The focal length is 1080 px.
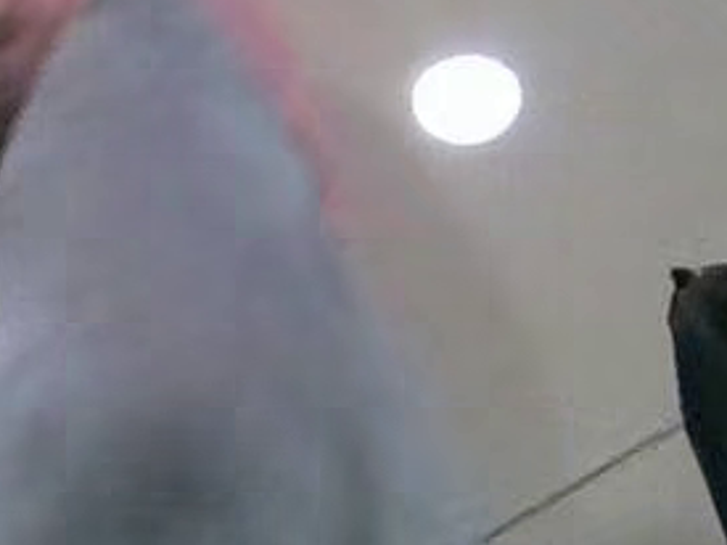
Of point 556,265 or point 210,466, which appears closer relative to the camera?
point 210,466

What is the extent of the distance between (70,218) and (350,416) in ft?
0.269

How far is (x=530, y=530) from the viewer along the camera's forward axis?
0.589 m

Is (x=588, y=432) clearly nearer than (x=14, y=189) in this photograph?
No

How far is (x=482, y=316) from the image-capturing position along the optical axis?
0.626m

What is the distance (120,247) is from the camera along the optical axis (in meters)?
0.239

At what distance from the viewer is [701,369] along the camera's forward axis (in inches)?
4.12

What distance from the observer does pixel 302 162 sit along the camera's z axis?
284 millimetres

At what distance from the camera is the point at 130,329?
228mm

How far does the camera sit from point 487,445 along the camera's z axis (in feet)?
1.975

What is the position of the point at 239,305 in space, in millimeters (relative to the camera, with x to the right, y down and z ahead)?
(-28, 7, 244)

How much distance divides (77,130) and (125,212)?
0.089 feet

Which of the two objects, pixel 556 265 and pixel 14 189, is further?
pixel 556 265

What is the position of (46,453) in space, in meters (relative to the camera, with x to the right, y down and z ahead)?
(-0.062, 0.036, 0.211)

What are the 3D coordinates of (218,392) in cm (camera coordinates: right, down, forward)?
(-3.1, 2.5, 22.9)

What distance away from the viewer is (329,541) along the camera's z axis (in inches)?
9.60

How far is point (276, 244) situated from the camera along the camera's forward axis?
10.19 inches

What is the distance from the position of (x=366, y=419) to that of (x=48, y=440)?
0.287 feet

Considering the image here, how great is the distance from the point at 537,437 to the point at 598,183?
155mm

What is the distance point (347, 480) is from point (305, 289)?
0.149 ft

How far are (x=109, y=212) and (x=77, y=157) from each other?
0.060 feet
